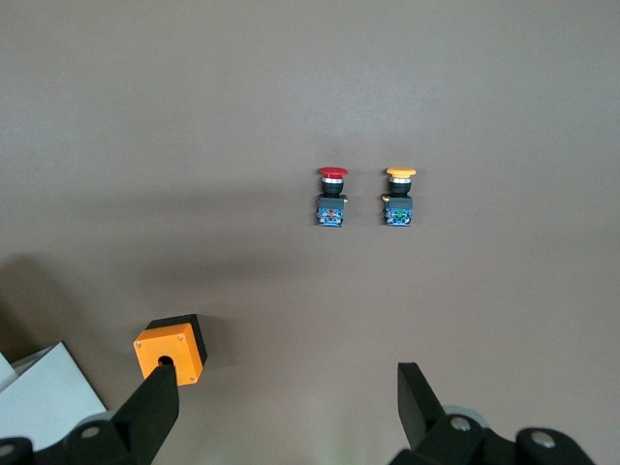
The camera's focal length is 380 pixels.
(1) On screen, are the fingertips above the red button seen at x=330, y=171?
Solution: No.
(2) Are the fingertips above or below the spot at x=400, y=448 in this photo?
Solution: Above.
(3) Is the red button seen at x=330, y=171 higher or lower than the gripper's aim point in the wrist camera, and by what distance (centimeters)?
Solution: Up by 10.2 cm.
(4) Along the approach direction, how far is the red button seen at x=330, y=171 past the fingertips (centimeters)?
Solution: Approximately 34.2 cm.
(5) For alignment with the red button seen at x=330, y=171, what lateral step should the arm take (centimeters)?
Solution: Right by 3.8 cm.
